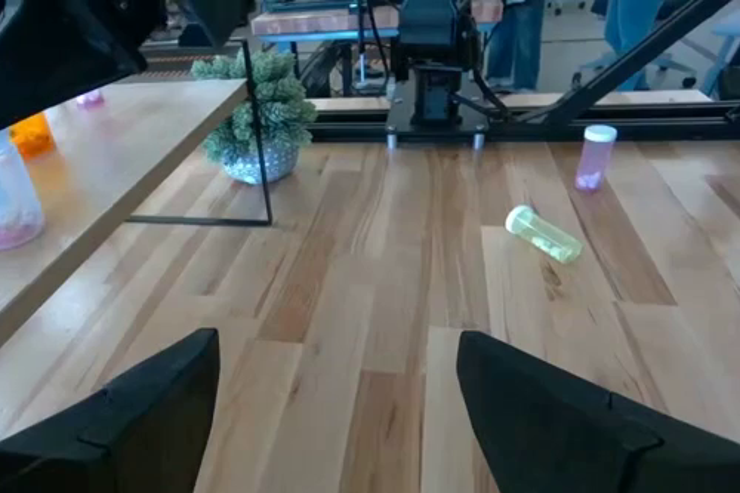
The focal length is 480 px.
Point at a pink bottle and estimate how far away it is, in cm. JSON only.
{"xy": [600, 133], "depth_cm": 45.7}
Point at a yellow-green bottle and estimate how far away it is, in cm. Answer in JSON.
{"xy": [527, 224], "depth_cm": 42.4}
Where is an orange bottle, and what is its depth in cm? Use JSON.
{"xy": [30, 132], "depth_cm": 31.1}
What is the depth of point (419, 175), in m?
0.56
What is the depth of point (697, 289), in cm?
36.0
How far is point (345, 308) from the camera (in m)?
0.38
